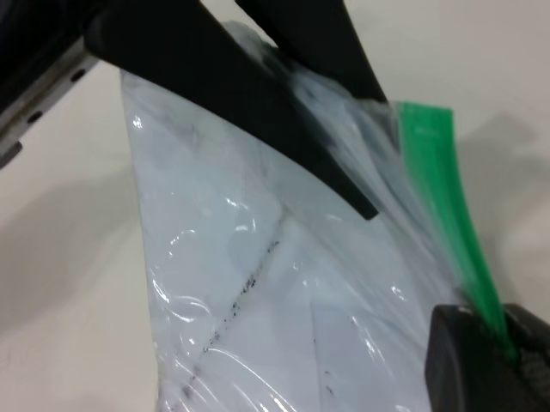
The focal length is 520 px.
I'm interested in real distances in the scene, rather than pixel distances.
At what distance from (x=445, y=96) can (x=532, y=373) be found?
0.215m

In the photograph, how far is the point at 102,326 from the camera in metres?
0.341

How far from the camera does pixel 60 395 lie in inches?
13.30

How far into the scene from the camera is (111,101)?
0.420 m

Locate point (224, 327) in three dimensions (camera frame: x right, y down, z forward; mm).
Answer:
(-25, 65, 289)

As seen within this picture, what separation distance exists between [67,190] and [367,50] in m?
0.246

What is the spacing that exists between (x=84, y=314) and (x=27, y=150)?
0.176 m

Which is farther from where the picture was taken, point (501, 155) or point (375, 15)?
point (375, 15)

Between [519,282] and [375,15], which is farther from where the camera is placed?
[375,15]

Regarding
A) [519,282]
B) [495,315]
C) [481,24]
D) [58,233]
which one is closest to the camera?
[495,315]

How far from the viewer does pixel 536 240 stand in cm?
23.8

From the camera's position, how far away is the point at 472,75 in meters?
0.283

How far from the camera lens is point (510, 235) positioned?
244mm

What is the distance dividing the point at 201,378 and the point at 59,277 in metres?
0.151

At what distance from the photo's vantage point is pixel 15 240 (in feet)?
1.356

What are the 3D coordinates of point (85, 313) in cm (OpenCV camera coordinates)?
(-12.4, 6.9, 35.2)

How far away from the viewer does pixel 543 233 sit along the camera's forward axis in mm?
238

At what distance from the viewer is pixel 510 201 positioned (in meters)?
0.249

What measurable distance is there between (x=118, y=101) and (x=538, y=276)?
323 mm

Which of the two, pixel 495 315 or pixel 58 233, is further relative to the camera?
pixel 58 233

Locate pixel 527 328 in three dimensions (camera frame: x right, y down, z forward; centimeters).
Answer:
(5.4, 2.5, 11.1)

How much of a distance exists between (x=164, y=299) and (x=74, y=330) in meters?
0.084

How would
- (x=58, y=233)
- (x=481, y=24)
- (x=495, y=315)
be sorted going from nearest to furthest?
(x=495, y=315), (x=481, y=24), (x=58, y=233)
